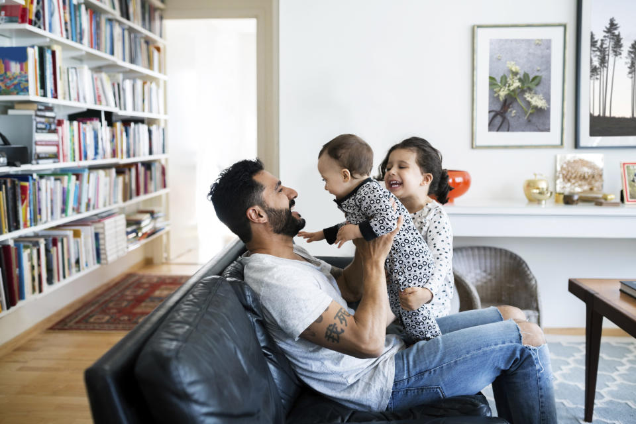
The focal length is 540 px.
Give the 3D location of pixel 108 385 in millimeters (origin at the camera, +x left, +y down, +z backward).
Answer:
(360, 298, -933)

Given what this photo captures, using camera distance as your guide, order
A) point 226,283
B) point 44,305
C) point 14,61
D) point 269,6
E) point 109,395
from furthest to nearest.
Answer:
point 269,6 > point 44,305 > point 14,61 > point 226,283 > point 109,395

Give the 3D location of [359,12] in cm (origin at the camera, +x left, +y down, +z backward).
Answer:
(-25, -118, -321)

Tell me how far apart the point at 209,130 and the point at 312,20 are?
11.1 ft

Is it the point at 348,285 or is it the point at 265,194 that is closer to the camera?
the point at 265,194

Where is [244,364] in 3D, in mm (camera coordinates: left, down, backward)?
(161, 332, -1179)

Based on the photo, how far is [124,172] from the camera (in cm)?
450

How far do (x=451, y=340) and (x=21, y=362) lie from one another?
2.52 meters

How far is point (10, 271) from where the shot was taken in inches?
114

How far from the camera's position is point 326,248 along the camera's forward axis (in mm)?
3342

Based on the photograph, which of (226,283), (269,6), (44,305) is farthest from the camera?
(269,6)

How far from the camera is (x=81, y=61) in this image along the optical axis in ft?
13.3

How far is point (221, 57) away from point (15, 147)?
4036 mm

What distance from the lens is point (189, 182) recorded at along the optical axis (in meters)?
5.98

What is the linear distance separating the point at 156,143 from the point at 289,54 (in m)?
2.28

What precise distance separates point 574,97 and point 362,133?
128 centimetres

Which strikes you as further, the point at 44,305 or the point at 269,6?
the point at 269,6

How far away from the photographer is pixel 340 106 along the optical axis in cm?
326

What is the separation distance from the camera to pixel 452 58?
127 inches

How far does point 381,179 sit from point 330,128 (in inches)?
41.5

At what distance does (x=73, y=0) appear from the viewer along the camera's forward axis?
3.61 meters

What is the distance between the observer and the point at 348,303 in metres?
1.98

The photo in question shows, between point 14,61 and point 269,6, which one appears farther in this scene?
point 269,6
